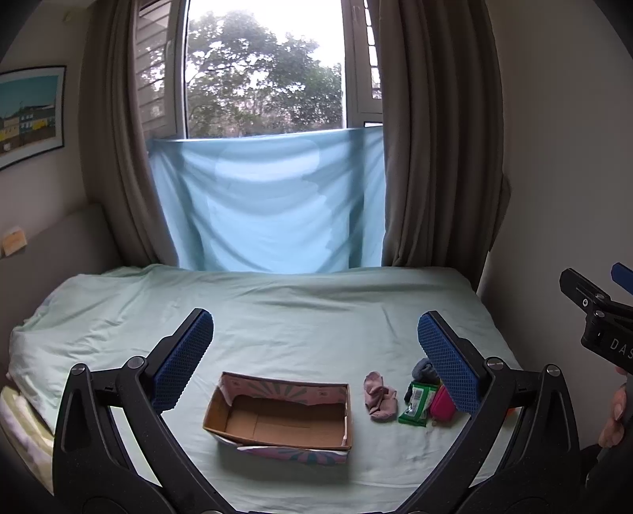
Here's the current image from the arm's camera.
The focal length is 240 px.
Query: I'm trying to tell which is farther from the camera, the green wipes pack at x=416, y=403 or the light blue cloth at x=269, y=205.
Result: The light blue cloth is the farther one.
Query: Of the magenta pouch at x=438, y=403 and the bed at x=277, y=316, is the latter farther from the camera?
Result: Yep
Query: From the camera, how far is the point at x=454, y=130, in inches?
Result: 31.5in, roughly.
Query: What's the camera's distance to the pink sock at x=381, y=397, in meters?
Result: Looks like 0.516m.
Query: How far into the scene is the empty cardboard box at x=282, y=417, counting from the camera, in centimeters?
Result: The depth is 49.0cm.
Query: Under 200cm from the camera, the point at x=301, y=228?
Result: Yep
